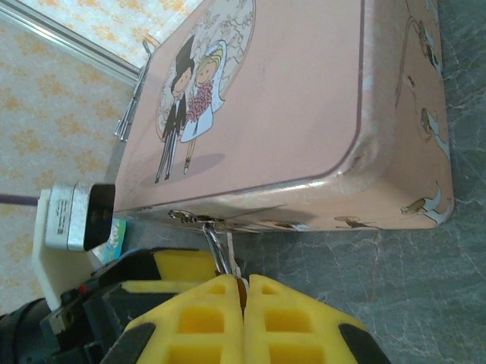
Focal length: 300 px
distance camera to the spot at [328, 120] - 0.096 metres
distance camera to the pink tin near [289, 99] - 0.116 metres
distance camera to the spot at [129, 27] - 0.637 metres
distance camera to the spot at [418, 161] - 0.103 metres
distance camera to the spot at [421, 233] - 0.146 metres
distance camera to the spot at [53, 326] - 0.151 metres
